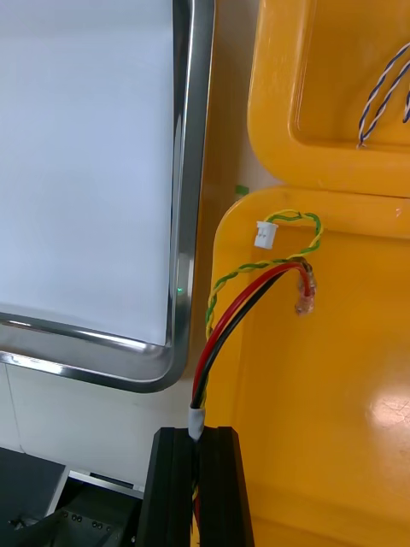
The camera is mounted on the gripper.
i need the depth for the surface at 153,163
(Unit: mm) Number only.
203
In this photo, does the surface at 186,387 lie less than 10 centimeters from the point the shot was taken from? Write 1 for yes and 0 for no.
0
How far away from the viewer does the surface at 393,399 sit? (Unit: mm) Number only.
223
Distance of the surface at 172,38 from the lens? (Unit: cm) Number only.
17.5
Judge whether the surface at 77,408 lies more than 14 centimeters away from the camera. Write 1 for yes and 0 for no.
1
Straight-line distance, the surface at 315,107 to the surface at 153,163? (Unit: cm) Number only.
9.5
